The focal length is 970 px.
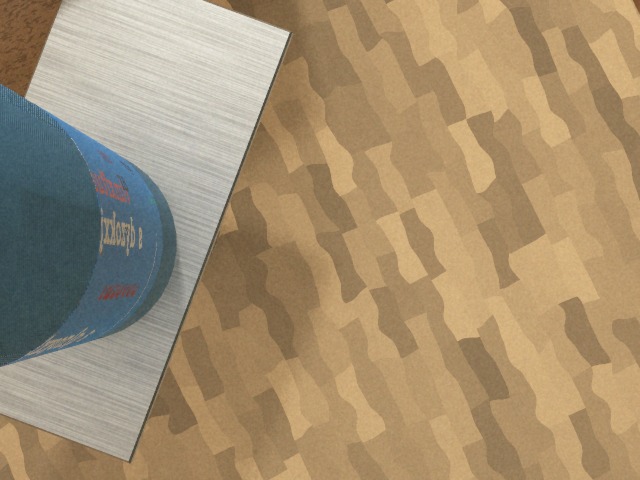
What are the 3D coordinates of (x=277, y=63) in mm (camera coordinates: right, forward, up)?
(-20, 448, 82)

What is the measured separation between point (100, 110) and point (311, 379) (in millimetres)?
236

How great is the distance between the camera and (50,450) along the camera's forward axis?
0.602 m

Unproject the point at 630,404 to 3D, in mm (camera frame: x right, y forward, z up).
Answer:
(194, 604, -103)

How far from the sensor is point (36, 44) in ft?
1.812

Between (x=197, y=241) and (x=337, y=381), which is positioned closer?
(x=197, y=241)

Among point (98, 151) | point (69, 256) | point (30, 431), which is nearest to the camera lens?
point (69, 256)

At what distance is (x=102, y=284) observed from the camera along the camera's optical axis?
30.7 cm

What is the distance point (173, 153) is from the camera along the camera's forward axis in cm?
44.6

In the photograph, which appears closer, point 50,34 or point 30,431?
point 50,34

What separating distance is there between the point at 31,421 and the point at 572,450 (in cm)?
33.4

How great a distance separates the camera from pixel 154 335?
1.453 feet

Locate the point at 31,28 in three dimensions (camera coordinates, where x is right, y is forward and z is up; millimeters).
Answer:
(-158, 529, 116)

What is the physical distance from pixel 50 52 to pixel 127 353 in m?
0.143

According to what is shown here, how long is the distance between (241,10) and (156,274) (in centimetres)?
26.4

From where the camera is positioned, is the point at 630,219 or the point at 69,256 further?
the point at 630,219

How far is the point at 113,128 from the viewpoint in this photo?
446mm

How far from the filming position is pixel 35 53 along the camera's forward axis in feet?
1.846

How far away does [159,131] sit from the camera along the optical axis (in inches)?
17.57

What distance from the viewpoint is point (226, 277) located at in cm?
60.6

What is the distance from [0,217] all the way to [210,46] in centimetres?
25.6

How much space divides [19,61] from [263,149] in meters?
0.154

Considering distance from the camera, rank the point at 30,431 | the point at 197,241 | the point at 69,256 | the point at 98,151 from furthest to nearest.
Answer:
1. the point at 30,431
2. the point at 197,241
3. the point at 98,151
4. the point at 69,256
